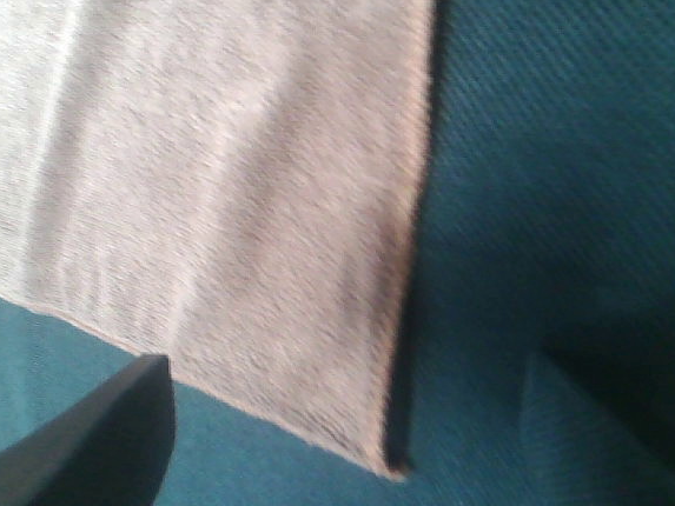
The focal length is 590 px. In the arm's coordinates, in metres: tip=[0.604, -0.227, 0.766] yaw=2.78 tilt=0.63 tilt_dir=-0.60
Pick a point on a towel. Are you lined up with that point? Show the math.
Towel: at (207, 179)
Going straight down, the gripper lands at: (394, 362)
Error right in the image: about -0.057 m
Error up in the image: about 0.037 m
Image right, in the arm's axes = (cos(yaw), sin(yaw)) = (cos(2.78), sin(2.78)) = (-0.935, 0.354)
Image up, in the arm's axes = (-sin(yaw), cos(yaw)) = (-0.354, -0.935)
Move = error right * image right + error up * image up = -0.057 * (-0.935, 0.354) + 0.037 * (-0.354, -0.935) = (0.040, -0.055) m
New position = tip + move = (0.604, -0.227) + (0.040, -0.055) = (0.644, -0.282) m
Length of the move = sqrt(0.040^2 + (-0.055)^2) = 0.068 m
Lined up (within 0.02 m)? 0.068 >= 0.02, so no
